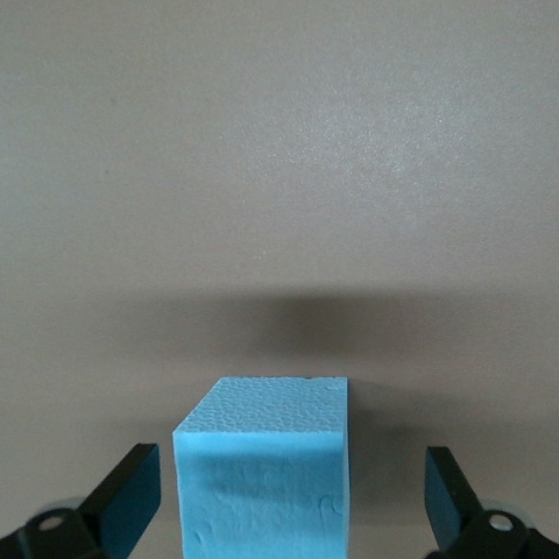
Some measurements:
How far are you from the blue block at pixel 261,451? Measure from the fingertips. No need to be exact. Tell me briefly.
The distance separating the blue block at pixel 261,451 from the fingertips is 0.03 metres.

